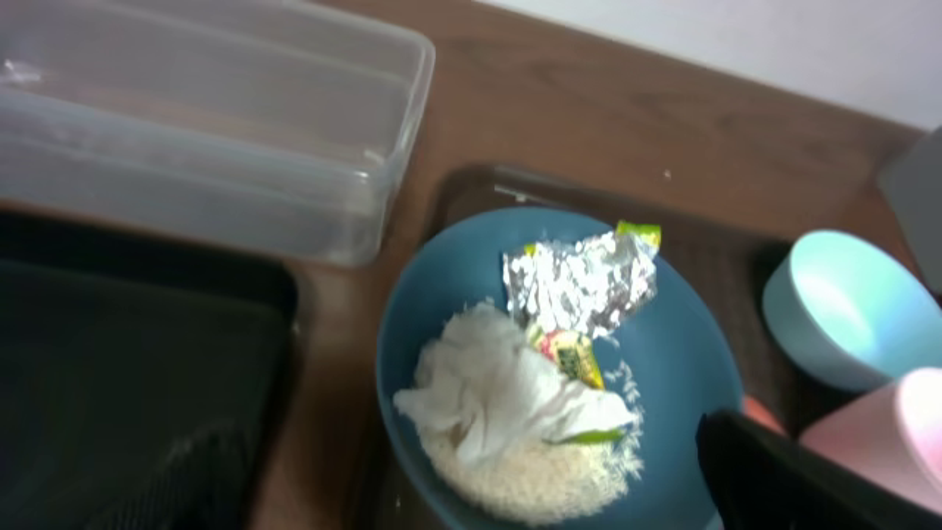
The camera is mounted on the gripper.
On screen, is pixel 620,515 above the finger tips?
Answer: No.
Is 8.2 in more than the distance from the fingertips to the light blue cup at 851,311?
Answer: No.
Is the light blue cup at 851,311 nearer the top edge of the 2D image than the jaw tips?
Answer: Yes.
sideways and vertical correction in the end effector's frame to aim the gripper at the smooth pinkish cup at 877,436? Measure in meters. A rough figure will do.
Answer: The gripper should go 0.21 m right and 0.11 m down.
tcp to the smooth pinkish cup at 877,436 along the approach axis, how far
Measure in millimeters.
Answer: 109 mm more.
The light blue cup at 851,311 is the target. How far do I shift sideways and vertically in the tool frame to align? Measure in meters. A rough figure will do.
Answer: To line the gripper up with the light blue cup at 851,311 in its own frame, it should move 0.29 m right and 0.12 m down.
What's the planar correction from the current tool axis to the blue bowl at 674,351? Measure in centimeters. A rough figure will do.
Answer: The sideways and vertical offset from the gripper's axis to the blue bowl at 674,351 is 12 cm right and 10 cm down.
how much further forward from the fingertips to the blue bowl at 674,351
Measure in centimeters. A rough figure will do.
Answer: 17 cm more.
